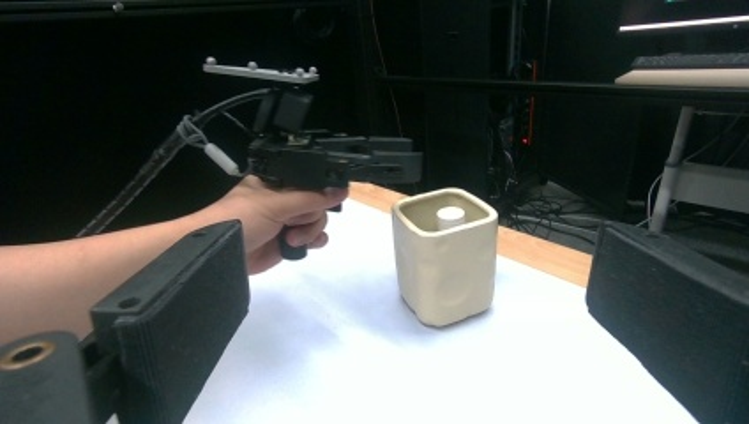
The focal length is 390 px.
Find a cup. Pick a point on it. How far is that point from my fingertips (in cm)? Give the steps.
Where the fingertips would meet: at (404, 234), depth ≈ 11.2 cm
Cup: at (442, 265), depth ≈ 33.1 cm
Ahead = object depth - fingertip depth = 33.1 - 11.2 = 21.9 cm
Right of the fingertips ≈ 5.0 cm
Down from the fingertips ≈ 4.0 cm
Straight-line distance = √(ahead² + right² + down²) = √(21.9² + 5.0² + 4.0²) = 22.8 cm
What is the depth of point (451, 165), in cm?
167.8
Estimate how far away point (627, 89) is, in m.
0.933
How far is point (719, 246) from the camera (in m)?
1.530
